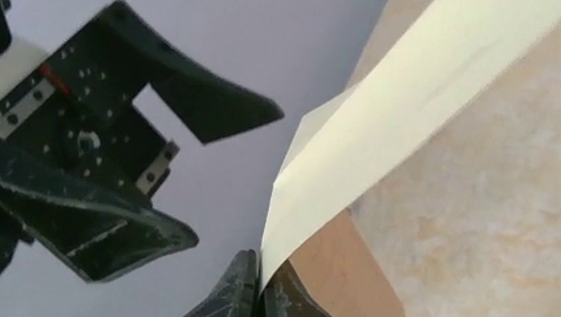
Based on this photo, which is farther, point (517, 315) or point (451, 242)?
point (451, 242)

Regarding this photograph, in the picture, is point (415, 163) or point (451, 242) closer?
point (451, 242)

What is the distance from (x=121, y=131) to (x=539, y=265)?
342 mm

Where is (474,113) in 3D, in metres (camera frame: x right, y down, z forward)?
(0.203, -0.047, 0.603)

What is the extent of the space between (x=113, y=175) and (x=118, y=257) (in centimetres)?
5.4

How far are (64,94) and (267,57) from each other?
1.976 feet

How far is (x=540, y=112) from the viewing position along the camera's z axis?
524mm

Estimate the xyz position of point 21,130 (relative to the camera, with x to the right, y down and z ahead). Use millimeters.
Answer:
(-139, -15, 306)

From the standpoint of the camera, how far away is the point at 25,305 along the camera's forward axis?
2.823ft

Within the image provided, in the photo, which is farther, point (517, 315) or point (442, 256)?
point (442, 256)

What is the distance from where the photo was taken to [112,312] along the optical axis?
90.9cm

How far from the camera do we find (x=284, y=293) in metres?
0.107

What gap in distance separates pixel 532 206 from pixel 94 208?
0.374 metres

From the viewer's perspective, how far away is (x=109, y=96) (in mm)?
332

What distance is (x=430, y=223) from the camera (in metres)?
0.595

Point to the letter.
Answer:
(476, 48)

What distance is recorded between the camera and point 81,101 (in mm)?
321

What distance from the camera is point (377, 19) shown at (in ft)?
3.104
